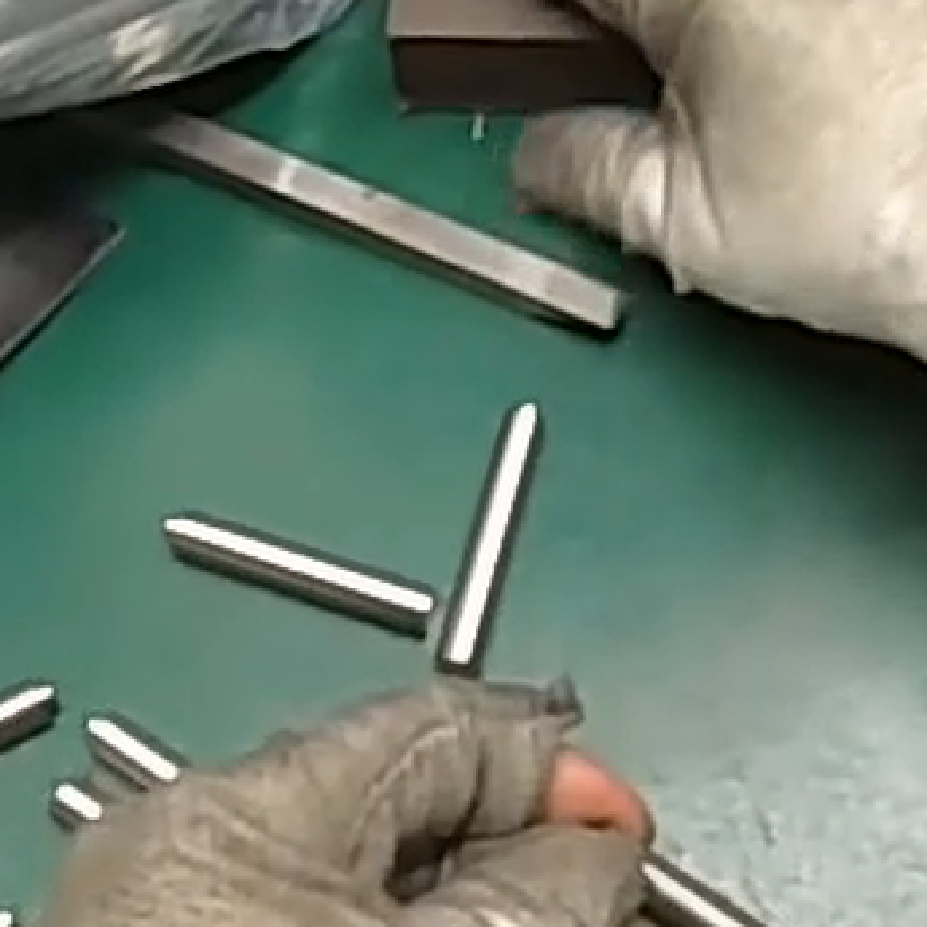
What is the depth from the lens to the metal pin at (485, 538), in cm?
34.2
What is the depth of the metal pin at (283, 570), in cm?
34.1
